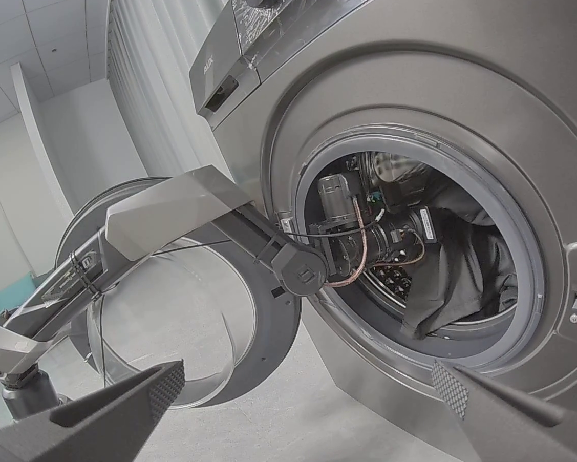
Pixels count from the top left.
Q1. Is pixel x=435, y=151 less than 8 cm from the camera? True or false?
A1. False

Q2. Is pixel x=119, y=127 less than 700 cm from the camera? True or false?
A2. True

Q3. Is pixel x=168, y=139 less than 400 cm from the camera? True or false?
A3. True

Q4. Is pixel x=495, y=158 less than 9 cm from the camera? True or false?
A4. False

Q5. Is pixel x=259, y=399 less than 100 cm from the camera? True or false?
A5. True

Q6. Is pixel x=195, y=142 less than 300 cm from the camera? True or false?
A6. True

